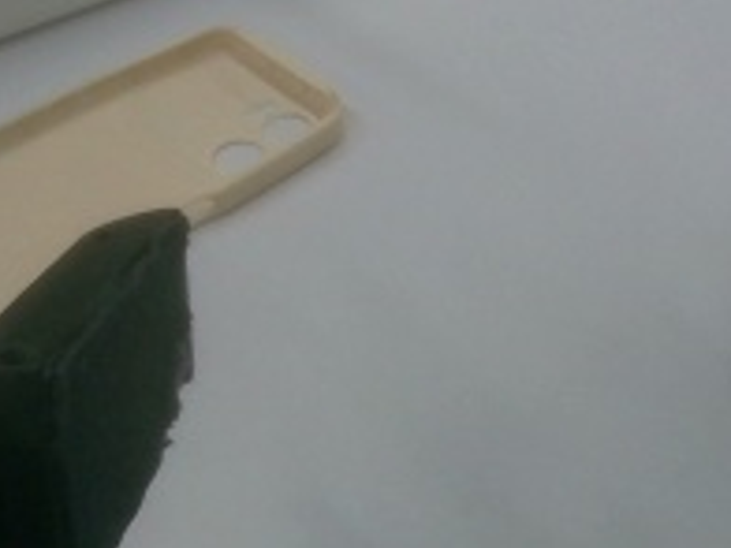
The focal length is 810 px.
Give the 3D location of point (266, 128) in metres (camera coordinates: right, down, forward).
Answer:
(-0.035, -0.052, 0.287)

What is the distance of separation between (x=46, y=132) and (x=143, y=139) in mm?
36

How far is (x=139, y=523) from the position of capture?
0.198m

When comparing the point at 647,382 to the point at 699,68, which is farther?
the point at 699,68

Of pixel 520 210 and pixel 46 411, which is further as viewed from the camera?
pixel 520 210

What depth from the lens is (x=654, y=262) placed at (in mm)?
242

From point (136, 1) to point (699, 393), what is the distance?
0.893ft

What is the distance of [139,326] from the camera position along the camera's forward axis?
8.4cm

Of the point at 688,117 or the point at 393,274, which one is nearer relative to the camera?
the point at 393,274

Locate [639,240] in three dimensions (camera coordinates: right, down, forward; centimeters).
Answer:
(8.5, -1.1, 24.8)

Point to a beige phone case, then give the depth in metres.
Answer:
(31, 195), 0.269 metres

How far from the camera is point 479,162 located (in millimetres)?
273

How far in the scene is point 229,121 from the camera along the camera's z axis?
290 millimetres

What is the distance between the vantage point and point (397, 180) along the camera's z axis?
0.881 feet

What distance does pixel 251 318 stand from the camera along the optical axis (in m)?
0.235

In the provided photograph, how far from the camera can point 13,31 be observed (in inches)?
12.73

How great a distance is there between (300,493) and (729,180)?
0.561 feet

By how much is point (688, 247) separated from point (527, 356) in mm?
66
